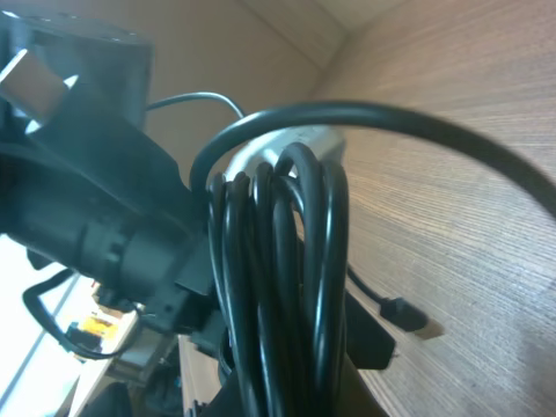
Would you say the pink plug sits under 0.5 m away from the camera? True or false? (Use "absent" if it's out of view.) absent
